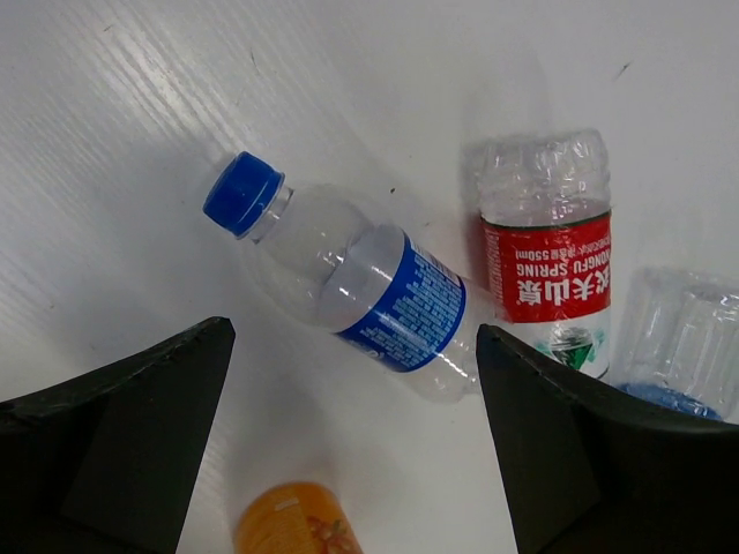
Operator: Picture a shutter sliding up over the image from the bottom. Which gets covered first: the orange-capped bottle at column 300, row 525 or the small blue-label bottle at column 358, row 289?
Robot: The orange-capped bottle
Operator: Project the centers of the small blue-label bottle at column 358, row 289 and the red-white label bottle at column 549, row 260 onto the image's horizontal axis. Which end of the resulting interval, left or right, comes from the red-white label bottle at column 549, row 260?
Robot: Right
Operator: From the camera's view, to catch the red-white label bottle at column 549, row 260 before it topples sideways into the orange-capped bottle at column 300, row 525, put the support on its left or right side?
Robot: Left
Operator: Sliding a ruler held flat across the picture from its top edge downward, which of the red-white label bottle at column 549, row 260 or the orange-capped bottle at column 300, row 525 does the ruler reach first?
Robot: The red-white label bottle
